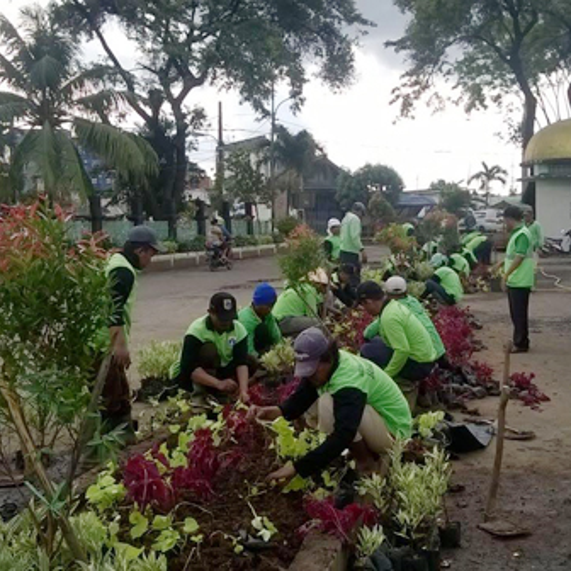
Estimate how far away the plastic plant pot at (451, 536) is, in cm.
425.4
